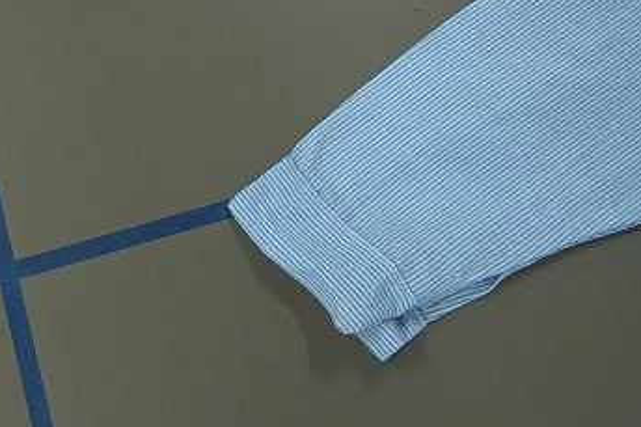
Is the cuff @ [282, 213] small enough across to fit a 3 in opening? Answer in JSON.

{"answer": true}

